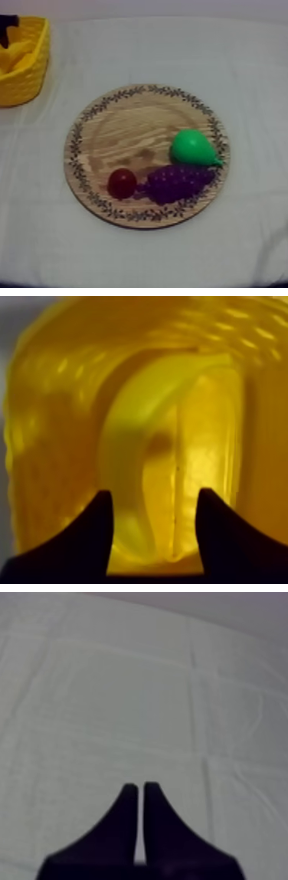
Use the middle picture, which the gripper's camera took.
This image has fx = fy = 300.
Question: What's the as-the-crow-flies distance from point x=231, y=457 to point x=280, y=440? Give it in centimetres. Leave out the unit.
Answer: 4.5

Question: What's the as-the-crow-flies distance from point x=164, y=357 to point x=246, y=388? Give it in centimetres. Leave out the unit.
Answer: 6.8

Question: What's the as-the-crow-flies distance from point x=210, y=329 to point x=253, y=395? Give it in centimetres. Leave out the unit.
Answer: 6.6

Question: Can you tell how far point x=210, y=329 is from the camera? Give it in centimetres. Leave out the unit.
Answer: 18.3

